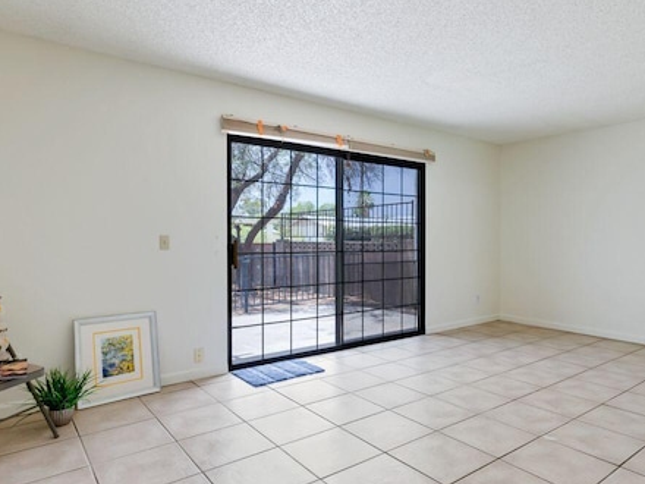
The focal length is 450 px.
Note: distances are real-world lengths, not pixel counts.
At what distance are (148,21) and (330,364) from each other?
3084 millimetres

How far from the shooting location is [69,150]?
3222 mm

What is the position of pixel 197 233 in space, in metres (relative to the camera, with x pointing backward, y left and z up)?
(-3.76, 1.03, 0.07)

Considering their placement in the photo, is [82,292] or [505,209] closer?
[82,292]

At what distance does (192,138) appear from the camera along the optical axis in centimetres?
372

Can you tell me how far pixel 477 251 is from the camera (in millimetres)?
5904

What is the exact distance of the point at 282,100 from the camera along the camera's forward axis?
163 inches

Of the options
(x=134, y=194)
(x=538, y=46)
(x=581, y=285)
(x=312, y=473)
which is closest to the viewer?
(x=312, y=473)

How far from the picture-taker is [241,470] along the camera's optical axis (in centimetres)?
235

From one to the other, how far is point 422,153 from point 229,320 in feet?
9.59

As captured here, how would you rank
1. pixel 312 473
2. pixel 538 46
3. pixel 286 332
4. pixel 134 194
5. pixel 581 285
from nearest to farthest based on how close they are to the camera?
pixel 312 473, pixel 538 46, pixel 134 194, pixel 286 332, pixel 581 285

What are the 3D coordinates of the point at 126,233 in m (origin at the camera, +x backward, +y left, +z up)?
(-3.46, 1.46, 0.07)

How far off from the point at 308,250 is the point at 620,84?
316 centimetres

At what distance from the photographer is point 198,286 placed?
3.78 metres

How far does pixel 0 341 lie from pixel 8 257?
552 mm

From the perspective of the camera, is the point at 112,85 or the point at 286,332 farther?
the point at 286,332

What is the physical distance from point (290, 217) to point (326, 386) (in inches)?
62.5

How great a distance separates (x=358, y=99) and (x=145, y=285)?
2.50 meters

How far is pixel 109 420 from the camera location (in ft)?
9.87

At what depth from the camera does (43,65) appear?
311cm

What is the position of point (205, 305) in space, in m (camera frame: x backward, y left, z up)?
(-3.82, 0.96, -0.53)

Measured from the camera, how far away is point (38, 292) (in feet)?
10.3

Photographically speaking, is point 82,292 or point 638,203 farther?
point 638,203
